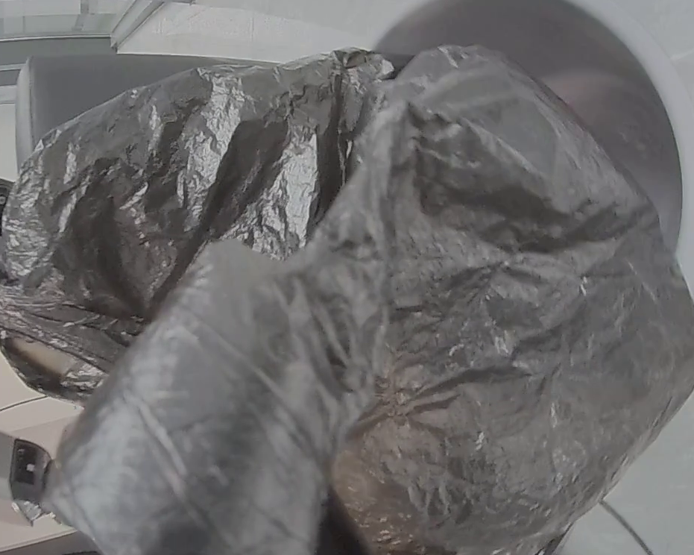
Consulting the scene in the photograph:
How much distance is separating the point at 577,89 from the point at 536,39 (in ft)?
0.223

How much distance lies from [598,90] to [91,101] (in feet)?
1.625

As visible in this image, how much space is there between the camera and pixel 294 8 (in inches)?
23.74

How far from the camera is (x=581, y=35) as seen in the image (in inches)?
12.22

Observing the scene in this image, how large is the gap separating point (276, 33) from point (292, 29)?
54mm

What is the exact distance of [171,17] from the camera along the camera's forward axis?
1073 millimetres

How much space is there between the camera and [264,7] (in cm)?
67.0

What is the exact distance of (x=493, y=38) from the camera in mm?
376

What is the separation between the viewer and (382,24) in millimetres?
481

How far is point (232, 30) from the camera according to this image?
2.563 ft

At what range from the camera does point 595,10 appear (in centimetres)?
29.1

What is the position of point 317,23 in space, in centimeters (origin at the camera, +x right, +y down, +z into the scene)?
(-3.7, -42.4, 57.4)

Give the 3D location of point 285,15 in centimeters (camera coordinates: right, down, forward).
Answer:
(-9.9, -48.7, 62.6)

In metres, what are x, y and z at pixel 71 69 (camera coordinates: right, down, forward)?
(-0.282, -0.221, 0.309)

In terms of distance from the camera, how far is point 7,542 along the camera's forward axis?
9.930ft

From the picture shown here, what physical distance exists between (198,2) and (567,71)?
1.013m
